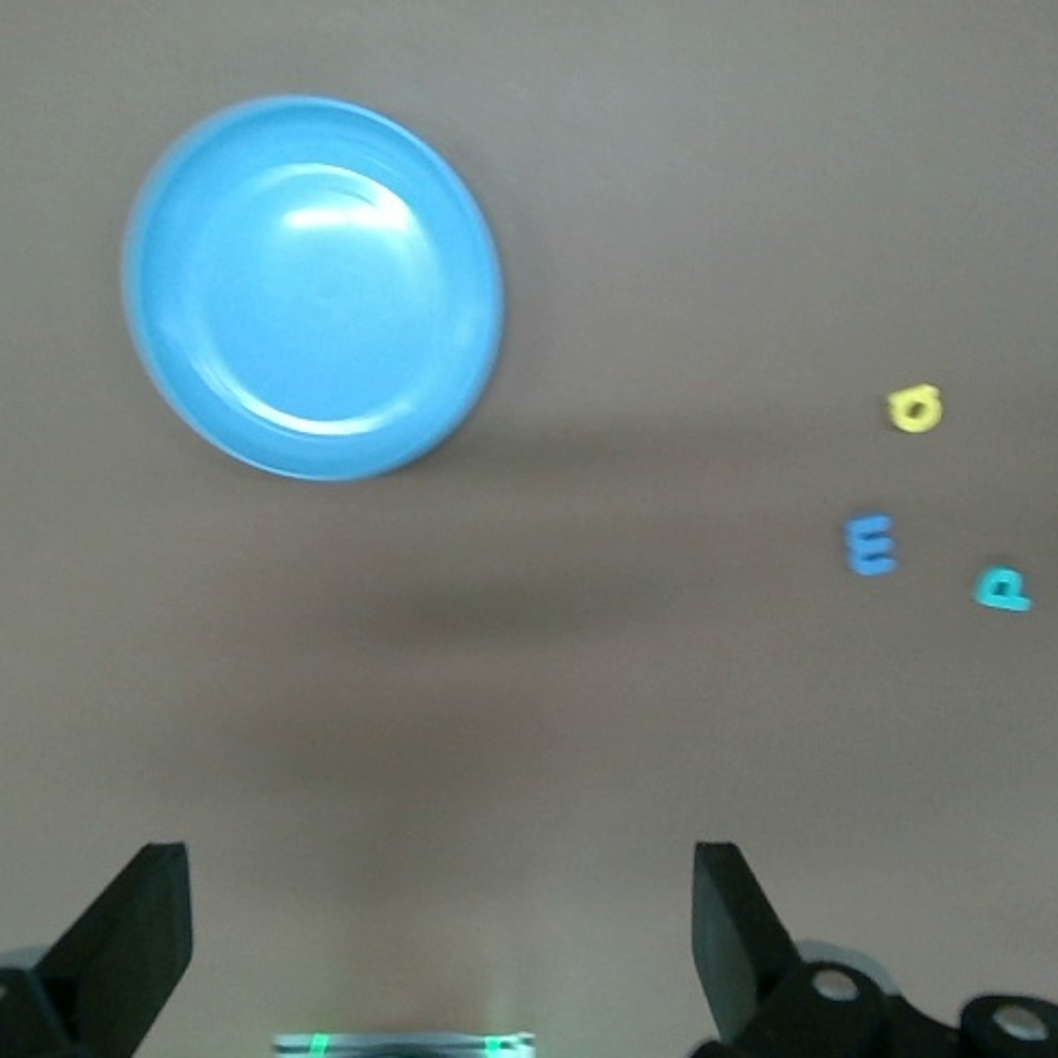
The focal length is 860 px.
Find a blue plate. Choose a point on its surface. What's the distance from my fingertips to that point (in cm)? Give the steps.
Where the fingertips would meet: at (444, 861), depth: about 16.4 cm
Blue plate: at (316, 289), depth: about 47.0 cm
Ahead = object depth - fingertip depth = 47.0 - 16.4 = 30.6 cm
Right of the fingertips: about -9.0 cm
Down from the fingertips: about -19.9 cm
Total distance = sqrt(ahead^2 + right^2 + down^2) = sqrt(30.6^2 + (-9.0)^2 + (-19.9)^2) = 37.6 cm
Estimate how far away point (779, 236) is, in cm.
46.7
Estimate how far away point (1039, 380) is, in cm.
49.1
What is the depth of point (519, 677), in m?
0.550
